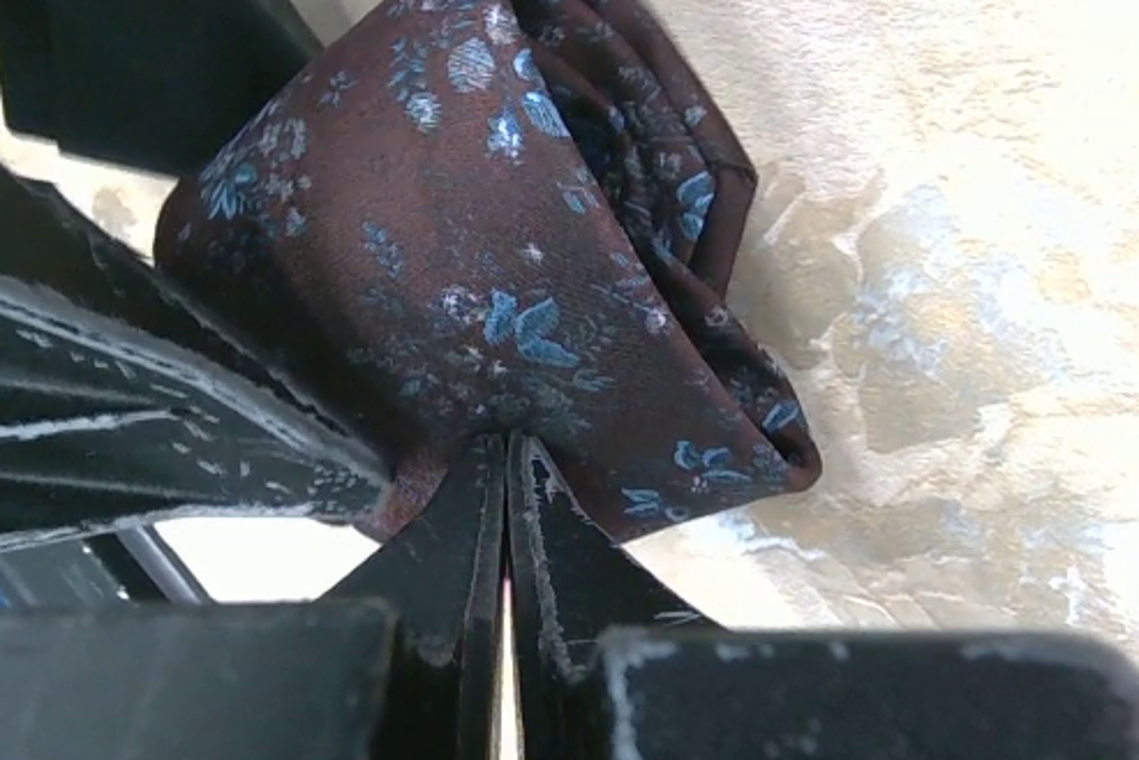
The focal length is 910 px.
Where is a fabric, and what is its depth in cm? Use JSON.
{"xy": [474, 227], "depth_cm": 11.6}
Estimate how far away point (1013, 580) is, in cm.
14.8
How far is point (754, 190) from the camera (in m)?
0.15
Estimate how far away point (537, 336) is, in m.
0.12
